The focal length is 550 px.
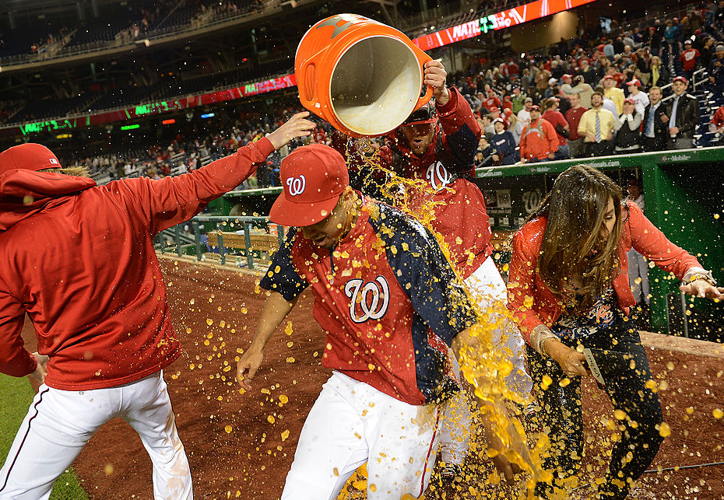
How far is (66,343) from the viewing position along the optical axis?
2434 millimetres

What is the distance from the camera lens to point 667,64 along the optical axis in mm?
13647

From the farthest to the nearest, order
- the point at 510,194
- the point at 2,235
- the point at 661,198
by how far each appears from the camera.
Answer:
1. the point at 510,194
2. the point at 661,198
3. the point at 2,235

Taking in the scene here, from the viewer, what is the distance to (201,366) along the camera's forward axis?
6.20 metres

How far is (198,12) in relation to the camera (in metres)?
35.8

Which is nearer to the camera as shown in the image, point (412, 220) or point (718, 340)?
point (412, 220)

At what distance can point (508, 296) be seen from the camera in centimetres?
275

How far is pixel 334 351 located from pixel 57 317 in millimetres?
1250

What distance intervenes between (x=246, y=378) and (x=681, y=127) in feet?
24.3

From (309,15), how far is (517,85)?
56.6 ft

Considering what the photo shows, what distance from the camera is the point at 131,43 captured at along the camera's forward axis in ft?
112

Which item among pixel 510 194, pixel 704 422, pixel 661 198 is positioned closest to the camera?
pixel 704 422

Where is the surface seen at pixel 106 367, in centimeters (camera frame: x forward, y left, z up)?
(245, 114, -53)

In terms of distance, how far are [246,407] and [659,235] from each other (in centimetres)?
364

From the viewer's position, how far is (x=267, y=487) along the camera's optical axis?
3.55 metres

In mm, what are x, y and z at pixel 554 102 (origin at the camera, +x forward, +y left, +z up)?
(9132, -3196, 2455)

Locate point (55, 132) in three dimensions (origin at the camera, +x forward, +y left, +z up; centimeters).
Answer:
(3806, 2140, 821)

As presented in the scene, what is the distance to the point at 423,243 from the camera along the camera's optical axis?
2222mm

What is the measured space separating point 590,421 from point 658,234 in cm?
179

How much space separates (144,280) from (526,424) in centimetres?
229

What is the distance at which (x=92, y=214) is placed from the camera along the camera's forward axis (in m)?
2.44

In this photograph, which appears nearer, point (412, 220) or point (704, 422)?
point (412, 220)

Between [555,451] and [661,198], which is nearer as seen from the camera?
[555,451]
